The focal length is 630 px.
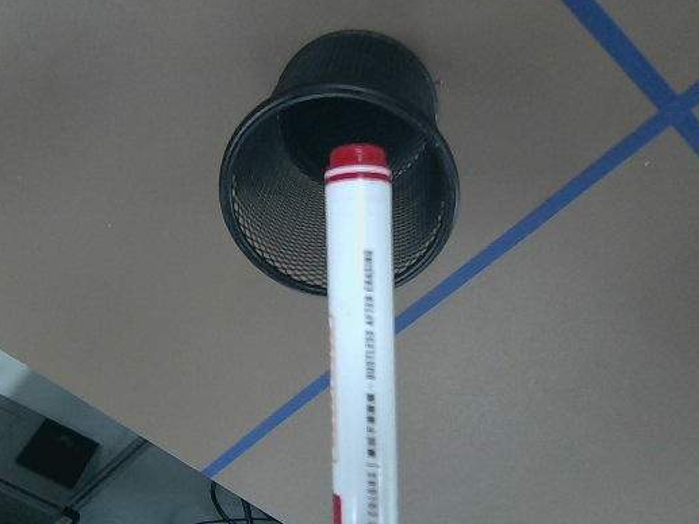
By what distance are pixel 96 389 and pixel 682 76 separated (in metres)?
0.415

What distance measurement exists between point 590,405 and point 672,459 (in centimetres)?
8.0

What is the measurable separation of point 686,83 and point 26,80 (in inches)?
12.95

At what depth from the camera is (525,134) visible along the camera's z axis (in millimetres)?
324

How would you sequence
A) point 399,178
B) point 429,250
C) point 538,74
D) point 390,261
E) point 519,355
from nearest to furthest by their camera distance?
point 390,261
point 429,250
point 538,74
point 399,178
point 519,355

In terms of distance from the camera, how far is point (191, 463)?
0.485 m

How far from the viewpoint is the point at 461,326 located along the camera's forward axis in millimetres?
392

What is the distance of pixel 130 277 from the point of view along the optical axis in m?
0.393

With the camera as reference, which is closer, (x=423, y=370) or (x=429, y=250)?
(x=429, y=250)

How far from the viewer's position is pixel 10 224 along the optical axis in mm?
377

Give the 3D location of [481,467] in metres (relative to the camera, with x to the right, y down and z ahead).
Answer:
(0.097, 0.152, 0.460)

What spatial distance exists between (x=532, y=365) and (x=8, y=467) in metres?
1.634

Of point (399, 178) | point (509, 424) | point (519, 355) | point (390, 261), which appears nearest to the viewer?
point (390, 261)

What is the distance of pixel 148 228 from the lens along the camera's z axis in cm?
37.2

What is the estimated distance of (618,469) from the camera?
0.449 metres

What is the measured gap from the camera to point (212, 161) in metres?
0.345

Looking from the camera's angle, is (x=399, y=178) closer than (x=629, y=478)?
Yes

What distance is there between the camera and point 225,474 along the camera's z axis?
488 millimetres

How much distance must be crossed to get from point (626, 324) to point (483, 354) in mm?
86

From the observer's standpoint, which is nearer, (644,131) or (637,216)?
(644,131)

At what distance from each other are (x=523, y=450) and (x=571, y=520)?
9.0cm

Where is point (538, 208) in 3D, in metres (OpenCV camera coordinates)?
(0.102, -0.029, 0.346)

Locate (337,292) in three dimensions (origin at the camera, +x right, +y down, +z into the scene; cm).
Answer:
(-0.3, 0.6, 13.1)
